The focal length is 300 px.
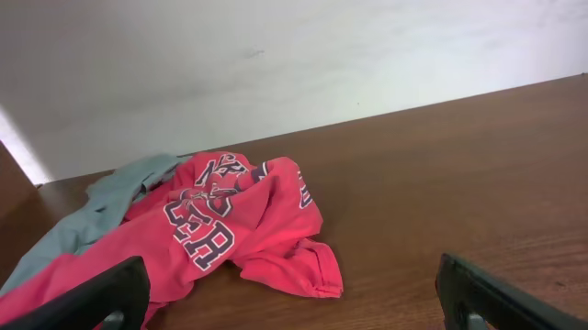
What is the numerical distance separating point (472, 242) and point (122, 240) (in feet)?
1.152

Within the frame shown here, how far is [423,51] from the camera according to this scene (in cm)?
56.2

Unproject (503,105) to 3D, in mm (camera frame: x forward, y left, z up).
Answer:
(542, -381, 109)

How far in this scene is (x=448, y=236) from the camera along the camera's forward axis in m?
0.310

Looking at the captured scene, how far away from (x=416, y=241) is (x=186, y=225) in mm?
247

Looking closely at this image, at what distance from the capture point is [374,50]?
556mm

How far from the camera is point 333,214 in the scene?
0.376m

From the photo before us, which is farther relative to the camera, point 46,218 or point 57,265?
point 46,218

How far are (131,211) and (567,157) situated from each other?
59.0cm

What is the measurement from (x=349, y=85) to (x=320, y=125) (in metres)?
0.099

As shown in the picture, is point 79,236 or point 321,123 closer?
point 79,236

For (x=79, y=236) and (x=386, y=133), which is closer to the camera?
(x=79, y=236)

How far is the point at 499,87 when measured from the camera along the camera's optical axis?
60.2 centimetres

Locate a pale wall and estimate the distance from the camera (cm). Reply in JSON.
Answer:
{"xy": [277, 64], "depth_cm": 56.1}

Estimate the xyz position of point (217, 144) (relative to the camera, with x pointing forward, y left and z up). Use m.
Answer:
(0.634, 0.165, 0.045)

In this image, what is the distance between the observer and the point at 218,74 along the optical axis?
0.563m

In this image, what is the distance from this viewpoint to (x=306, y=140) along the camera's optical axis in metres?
0.572

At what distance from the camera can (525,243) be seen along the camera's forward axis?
0.935 feet
